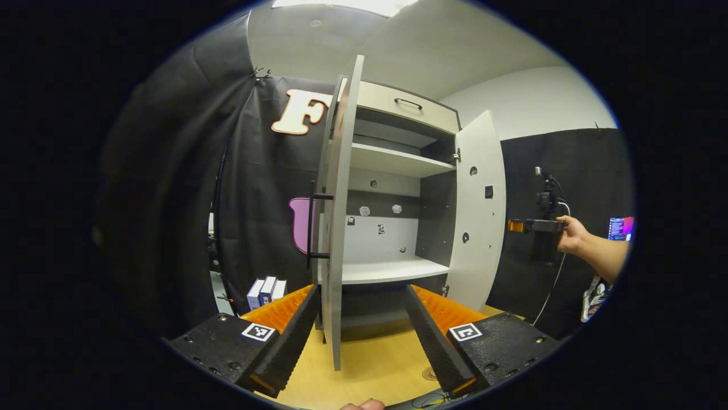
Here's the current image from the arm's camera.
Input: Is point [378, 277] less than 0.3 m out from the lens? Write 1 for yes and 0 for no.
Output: 0
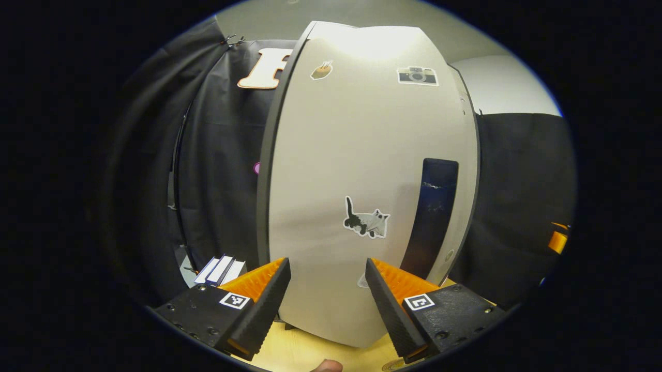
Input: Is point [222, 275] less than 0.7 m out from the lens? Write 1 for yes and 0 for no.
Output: 1
